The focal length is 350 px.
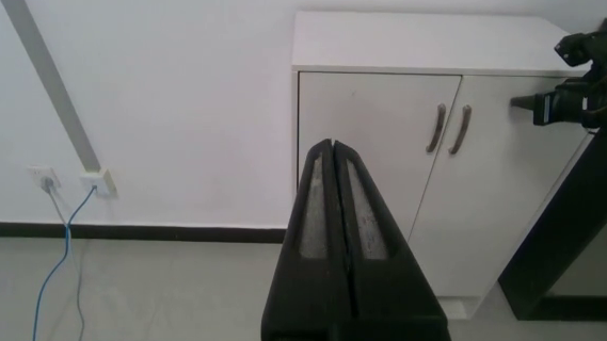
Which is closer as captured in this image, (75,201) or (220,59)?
(220,59)

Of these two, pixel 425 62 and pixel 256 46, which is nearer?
pixel 425 62

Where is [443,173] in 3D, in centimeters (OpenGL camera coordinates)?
(26.2, -0.5, -66.0)

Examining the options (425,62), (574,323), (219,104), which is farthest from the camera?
(574,323)

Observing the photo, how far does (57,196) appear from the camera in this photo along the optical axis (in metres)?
1.117

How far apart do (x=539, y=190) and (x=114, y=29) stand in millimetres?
947

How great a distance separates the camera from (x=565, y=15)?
2.476 feet

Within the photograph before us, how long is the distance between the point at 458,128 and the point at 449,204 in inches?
7.55

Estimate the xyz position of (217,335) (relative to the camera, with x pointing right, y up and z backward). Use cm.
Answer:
(-25.2, -48.0, -102.3)

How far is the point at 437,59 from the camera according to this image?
53.9 cm

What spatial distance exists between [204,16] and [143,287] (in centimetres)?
85.3

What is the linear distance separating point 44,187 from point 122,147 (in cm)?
32.9

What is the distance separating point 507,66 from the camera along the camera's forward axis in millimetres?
525

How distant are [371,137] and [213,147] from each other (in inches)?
20.83

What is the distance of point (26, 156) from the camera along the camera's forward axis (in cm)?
100.9

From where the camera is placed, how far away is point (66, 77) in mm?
840

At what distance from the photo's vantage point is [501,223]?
0.751 m

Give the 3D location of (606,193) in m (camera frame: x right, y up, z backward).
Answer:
(0.626, -0.047, -0.719)

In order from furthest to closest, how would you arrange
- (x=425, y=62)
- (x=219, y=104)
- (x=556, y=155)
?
(x=219, y=104), (x=556, y=155), (x=425, y=62)

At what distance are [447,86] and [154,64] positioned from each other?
0.648 meters

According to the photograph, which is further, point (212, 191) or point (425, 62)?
point (212, 191)

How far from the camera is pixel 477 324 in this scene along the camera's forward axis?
106.0 cm

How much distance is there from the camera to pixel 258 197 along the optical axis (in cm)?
111.3
